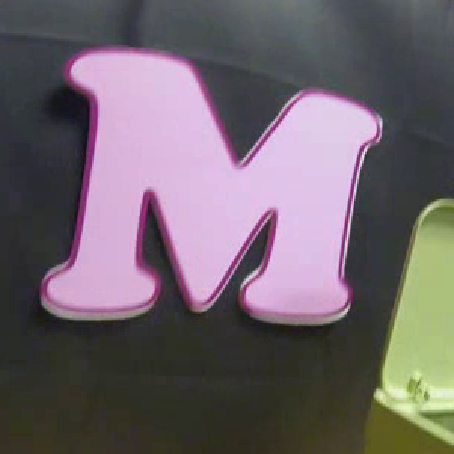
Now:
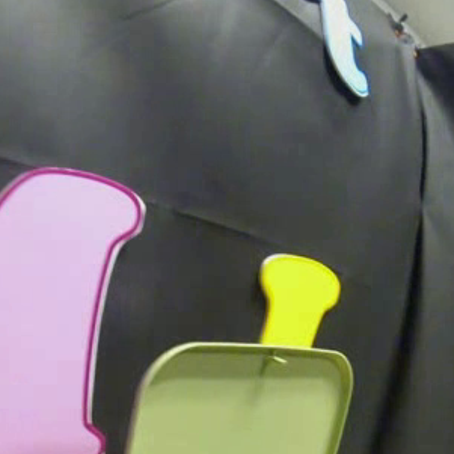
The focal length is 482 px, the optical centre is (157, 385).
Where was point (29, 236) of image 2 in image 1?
[305, 136]
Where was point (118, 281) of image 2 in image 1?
[365, 174]
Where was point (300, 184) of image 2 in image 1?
out of view
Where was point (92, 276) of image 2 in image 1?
[348, 168]
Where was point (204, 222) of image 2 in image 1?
[421, 138]
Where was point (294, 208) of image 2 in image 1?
out of view
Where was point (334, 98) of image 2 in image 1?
out of view
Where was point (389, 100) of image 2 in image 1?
out of view
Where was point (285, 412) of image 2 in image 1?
out of view
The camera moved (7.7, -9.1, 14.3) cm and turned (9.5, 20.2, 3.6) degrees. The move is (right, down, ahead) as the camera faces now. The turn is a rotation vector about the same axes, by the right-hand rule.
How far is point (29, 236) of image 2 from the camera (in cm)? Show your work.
In image 1: (305, 136)
Lens distortion: too large to triangulate
Estimated depth ≈ 35.6 cm
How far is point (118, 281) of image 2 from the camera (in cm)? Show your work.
In image 1: (365, 174)
Lens distortion: too large to triangulate
Estimated depth ≈ 41.2 cm
